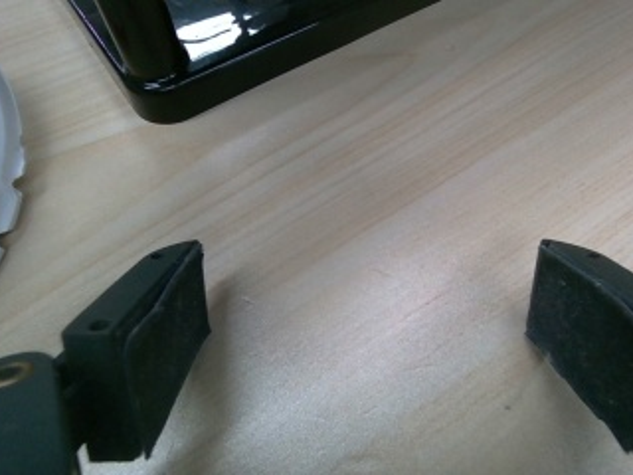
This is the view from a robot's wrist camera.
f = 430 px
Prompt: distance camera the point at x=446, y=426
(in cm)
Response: Somewhere near 9.2 cm.

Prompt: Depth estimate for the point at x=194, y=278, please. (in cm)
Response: Approximately 8.5 cm.

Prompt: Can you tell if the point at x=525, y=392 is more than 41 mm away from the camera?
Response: yep

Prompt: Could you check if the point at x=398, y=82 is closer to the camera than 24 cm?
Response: yep

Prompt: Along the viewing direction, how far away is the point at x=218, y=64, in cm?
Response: 13.1 cm from the camera.

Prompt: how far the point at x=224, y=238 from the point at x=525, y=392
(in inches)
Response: I'd say 3.2 in.

